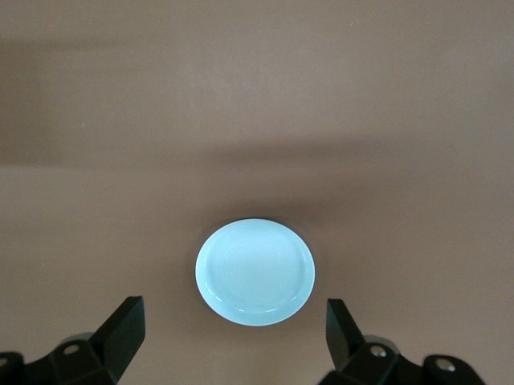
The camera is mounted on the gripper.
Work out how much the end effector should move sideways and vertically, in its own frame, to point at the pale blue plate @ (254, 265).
right by 0.006 m and down by 0.090 m
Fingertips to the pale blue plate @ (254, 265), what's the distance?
around 0.331 m
